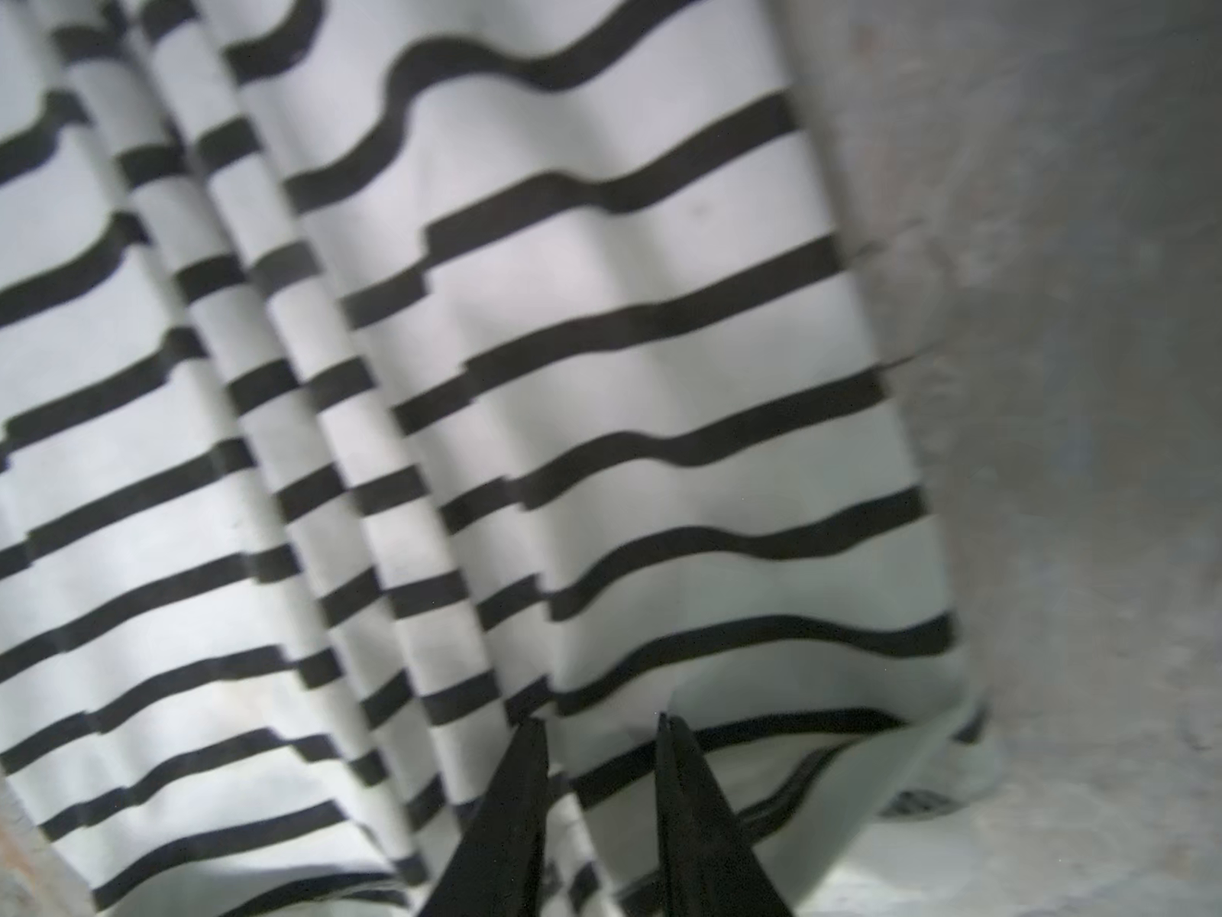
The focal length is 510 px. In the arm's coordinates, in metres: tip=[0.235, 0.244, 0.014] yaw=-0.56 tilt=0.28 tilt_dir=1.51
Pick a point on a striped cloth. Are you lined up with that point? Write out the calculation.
Striped cloth: at (373, 425)
Where the gripper would land: (589, 748)
Gap right in the picture ≈ -0.039 m
Gap up in the picture ≈ 0.055 m
Picture right, in the arm's axes = (cos(yaw), sin(yaw)) = (cos(-0.56), sin(-0.56)) = (0.847, -0.531)
Picture up, in the arm's axes = (-sin(yaw), cos(yaw)) = (0.531, 0.847)
Move = gap right × picture right + gap up × picture up = -0.039 × (0.847, -0.531) + 0.055 × (0.531, 0.847) = (-0.004, 0.067) m
Goal = tip + move = (0.235, 0.244) + (-0.004, 0.067) = (0.231, 0.311) m
Distance to move = √((-0.004)² + 0.067²) = 0.067 m
Lined up (within 0.02 m)? 0.067 ≥ 0.02, so no
